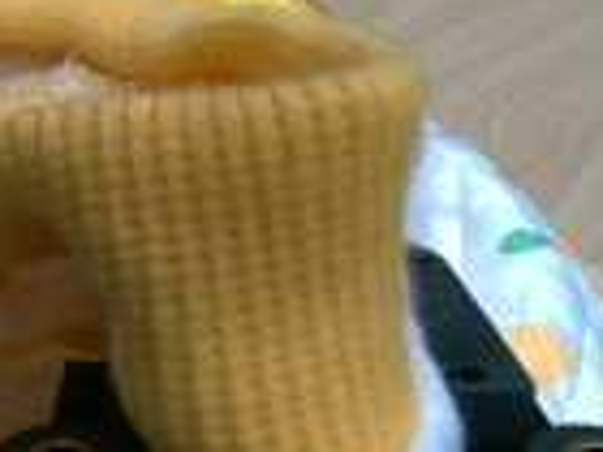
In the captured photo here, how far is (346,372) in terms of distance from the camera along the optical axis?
0.066 m

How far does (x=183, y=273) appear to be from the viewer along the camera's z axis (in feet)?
0.202

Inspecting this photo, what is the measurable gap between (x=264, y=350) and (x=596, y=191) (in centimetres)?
31.8

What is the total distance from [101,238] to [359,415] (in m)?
0.022

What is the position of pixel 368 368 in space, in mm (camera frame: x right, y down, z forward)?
(4, 10, 66)

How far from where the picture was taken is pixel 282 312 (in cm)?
6.3

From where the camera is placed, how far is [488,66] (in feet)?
1.283

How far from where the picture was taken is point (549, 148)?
36.8cm

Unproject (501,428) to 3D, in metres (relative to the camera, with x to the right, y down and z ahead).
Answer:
(0.017, 0.018, 0.085)

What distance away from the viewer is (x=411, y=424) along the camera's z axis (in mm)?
70

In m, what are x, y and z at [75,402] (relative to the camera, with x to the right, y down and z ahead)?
(-0.022, 0.017, 0.089)

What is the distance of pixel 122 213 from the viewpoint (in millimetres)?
60

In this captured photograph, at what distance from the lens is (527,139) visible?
0.368 metres

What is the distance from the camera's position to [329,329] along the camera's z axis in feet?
0.211
